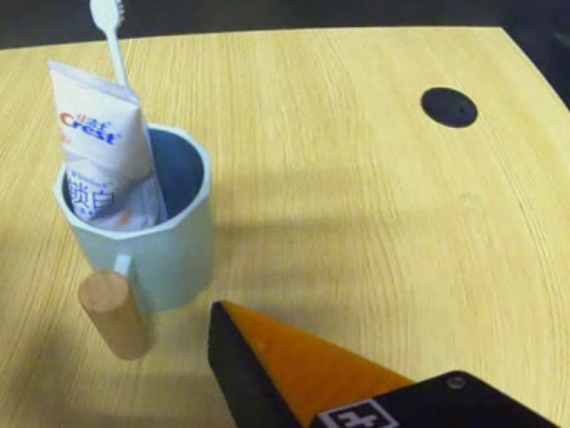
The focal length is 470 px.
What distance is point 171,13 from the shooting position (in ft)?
1.306

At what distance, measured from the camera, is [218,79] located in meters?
0.395

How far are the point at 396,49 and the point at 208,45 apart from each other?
19.4 cm

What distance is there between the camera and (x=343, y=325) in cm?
27.0

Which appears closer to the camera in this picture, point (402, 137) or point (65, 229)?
point (65, 229)

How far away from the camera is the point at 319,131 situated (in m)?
0.363

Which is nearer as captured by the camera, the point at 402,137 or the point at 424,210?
the point at 424,210

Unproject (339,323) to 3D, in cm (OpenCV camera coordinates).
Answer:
(3.7, 7.3, 27.0)

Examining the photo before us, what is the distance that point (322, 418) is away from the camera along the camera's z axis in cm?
9.7

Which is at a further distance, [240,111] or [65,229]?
[240,111]

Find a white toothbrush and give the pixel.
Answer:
(109, 29)

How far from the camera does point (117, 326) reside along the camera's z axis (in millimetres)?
183

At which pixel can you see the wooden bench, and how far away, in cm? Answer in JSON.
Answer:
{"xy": [421, 266], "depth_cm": 29.6}

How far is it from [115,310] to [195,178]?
0.294 feet

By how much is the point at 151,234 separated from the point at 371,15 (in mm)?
369

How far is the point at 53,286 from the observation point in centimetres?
26.5

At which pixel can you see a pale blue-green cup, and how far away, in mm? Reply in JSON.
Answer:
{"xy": [148, 242], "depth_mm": 195}

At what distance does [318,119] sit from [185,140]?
175 mm

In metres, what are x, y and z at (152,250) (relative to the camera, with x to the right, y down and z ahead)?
(-0.058, 0.019, 0.201)

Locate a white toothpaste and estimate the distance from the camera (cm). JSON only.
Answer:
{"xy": [101, 147], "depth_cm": 15.9}

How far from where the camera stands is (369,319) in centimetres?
27.2
